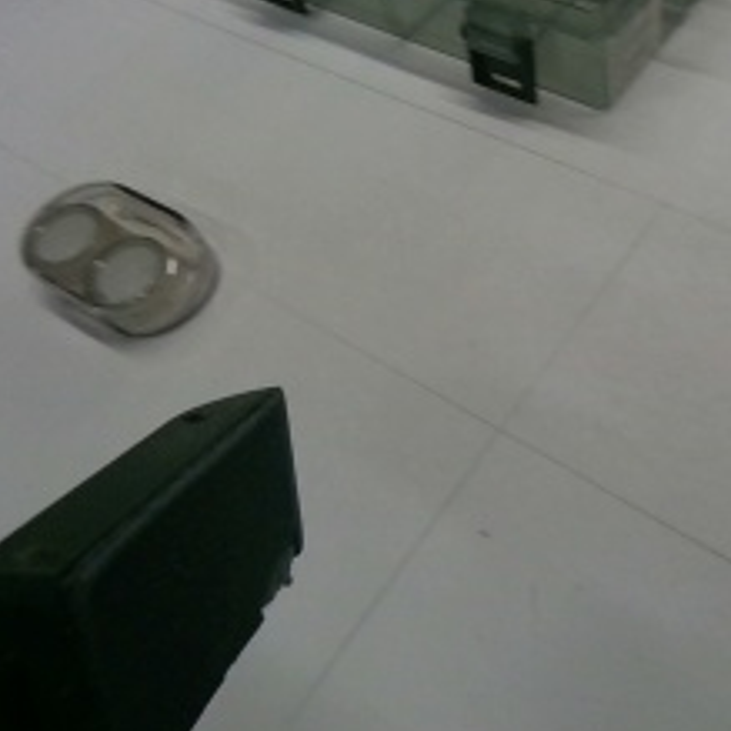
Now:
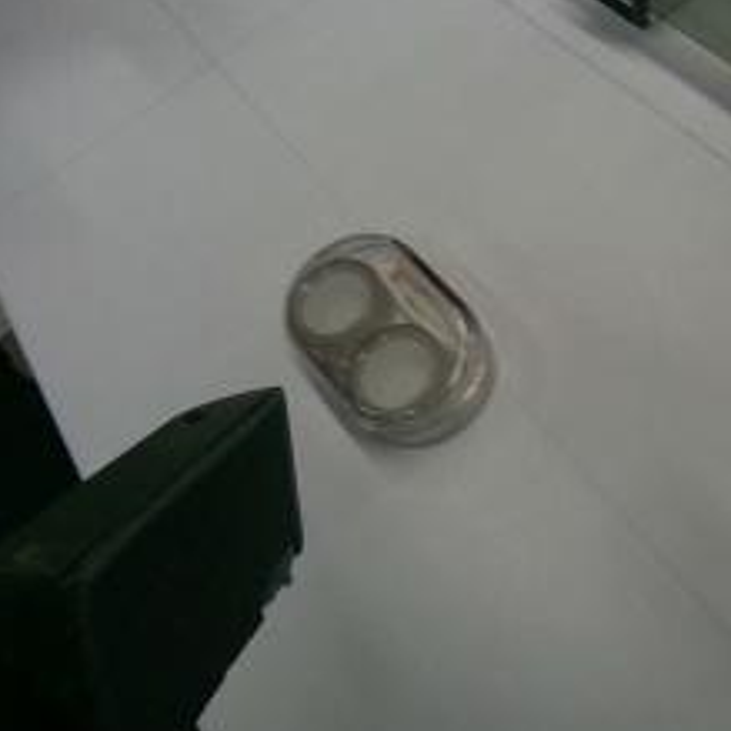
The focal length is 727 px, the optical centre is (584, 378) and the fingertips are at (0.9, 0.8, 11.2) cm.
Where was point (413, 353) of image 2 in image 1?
[142, 256]
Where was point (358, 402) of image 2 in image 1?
[97, 299]
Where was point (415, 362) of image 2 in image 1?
[144, 262]
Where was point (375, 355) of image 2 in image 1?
[111, 262]
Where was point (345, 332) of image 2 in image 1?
[77, 256]
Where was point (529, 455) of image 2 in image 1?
[254, 317]
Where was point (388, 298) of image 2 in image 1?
[115, 228]
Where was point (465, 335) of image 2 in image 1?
[186, 240]
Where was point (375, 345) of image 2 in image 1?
[107, 258]
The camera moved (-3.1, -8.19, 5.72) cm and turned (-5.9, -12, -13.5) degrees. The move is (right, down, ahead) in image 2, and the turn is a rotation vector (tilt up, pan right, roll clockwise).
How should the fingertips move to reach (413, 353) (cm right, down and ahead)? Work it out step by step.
In image 1: (142, 256)
Lens distortion: small
Without the rotation = (142, 256) rotated by (5.9, 12, 13.5) degrees = (364, 116)
Disparity in y = 116 - 353 = -237 px
Pixels from centre = 116 - 378 = -262 px
Depth = (focal length * move down - pixels from centre * move ahead) / disparity = (727 * (-8.19) - (-262) * 5.72) / (-237) = (-5954.13 - (-1498.64)) / (-237) = -4455.49 / (-237) = 18.8 cm
Right of the camera = (x - centre x) * depth / focal length = (413 - 584) * 18.8 / 727 = -4.4 cm
Down from the camera = (y - centre y) * depth / focal length = (353 - 378) * 18.8 / 727 = -0.6 cm
Offset = (right, down, depth) - fingertips = (-4.4, -0.6, 18.8) - (0.9, 0.8, 11.2) = (-5.3, -1.4, 7.6) cm
Between the fingers? no
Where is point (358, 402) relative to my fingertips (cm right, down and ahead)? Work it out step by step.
In image 1: (97, 299)
Lens distortion: small
Without the rotation = (97, 299) rotated by (5.9, 12, 13.5) degrees = (320, 148)
Disparity in y = 148 - 402 = -254 px
Pixels from centre = 148 - 378 = -230 px
Depth = (focal length * move down - pixels from centre * move ahead) / disparity = (727 * (-8.19) - (-230) * 5.72) / (-254) = (-5954.13 - (-1315.6)) / (-254) = -4638.53 / (-254) = 18.3 cm
Right of the camera = (x - centre x) * depth / focal length = (358 - 584) * 18.3 / 727 = -5.7 cm
Down from the camera = (y - centre y) * depth / focal length = (402 - 378) * 18.3 / 727 = 0.6 cm
Offset = (right, down, depth) - fingertips = (-5.7, 0.6, 18.3) - (0.9, 0.8, 11.2) = (-6.6, -0.2, 7.1) cm
Between the fingers? no
